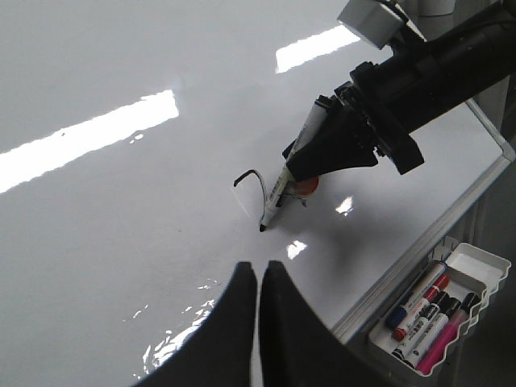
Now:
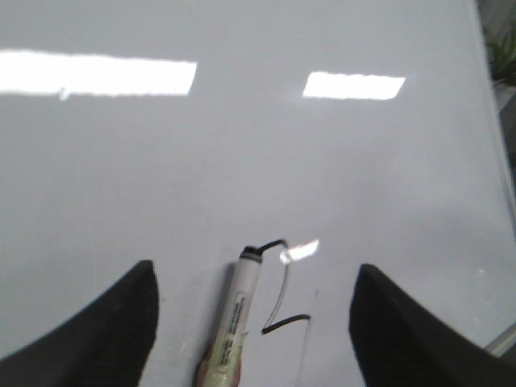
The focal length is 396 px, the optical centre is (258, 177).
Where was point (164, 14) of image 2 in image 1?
[101, 55]
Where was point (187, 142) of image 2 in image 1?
[152, 130]
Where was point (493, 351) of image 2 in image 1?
[469, 197]
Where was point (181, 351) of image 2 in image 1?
[205, 260]
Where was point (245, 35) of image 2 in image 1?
[162, 45]
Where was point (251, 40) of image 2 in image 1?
[168, 46]
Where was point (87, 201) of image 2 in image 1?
[103, 188]
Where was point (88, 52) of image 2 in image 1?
[63, 99]
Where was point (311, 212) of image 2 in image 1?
[264, 145]
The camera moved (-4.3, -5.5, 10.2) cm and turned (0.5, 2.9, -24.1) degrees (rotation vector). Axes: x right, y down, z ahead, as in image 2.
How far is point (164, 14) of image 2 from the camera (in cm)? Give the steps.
In image 1: (101, 55)
Lens distortion: small
With the camera's turn undone = (101, 55) rotated by (-0.5, -2.9, 24.1) degrees = (143, -2)
Parallax in x = 143 − 164 = -21 px
Pixels from centre = 143 − 258 = -115 px
Depth = (focal length × move right − pixels from centre × move ahead) ÷ parallax = (396 × (-4.3) − (-115) × 10.2) ÷ (-21) = (-1702.8 − (-1173)) ÷ (-21) = -529.8 ÷ (-21) = 25.2 cm
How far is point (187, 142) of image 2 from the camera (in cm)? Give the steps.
In image 1: (152, 130)
Lens distortion: small
With the camera's turn undone = (152, 130) rotated by (-0.5, -2.9, 24.1) degrees = (159, 89)
Parallax in y = 89 − 142 = -53 px
Pixels from centre = 89 − 177 = -88 px
Depth = (focal length × move down − pixels from centre × move ahead) ÷ parallax = (396 × (-5.5) − (-88) × 10.2) ÷ (-53) = (-2178 − (-897.6)) ÷ (-53) = -1280.4 ÷ (-53) = 24.2 cm
